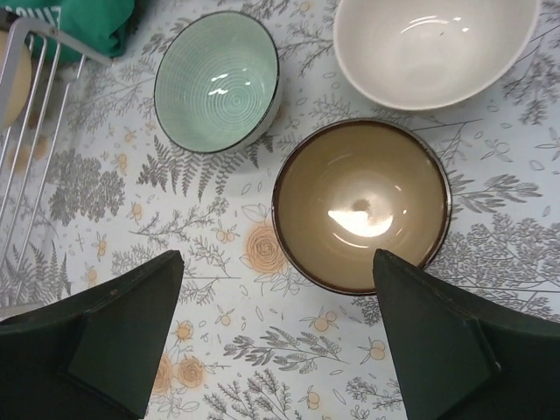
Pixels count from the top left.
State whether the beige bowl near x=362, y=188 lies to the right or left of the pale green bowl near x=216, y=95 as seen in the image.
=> Right
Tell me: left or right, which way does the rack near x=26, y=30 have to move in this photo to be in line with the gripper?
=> Right
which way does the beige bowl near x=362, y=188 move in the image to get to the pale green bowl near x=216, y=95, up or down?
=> Up
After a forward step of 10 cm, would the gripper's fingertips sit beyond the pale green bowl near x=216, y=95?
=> Nope
